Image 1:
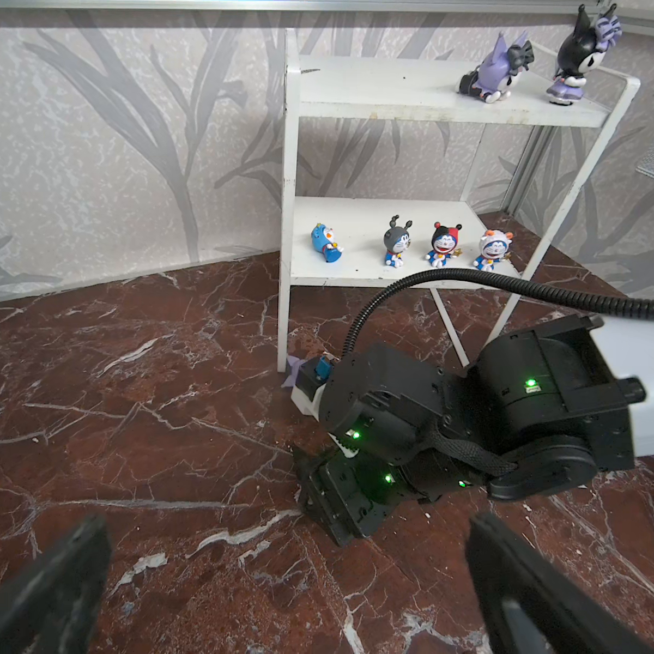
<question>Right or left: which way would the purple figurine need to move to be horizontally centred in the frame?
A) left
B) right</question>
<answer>A</answer>
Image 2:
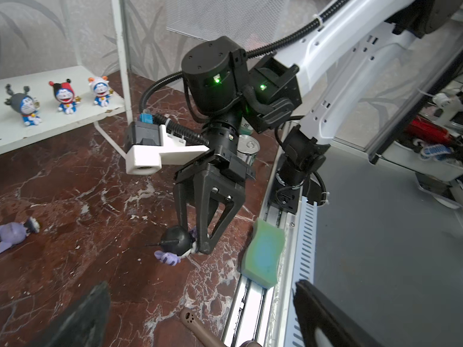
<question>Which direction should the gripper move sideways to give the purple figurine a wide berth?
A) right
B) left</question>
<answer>A</answer>
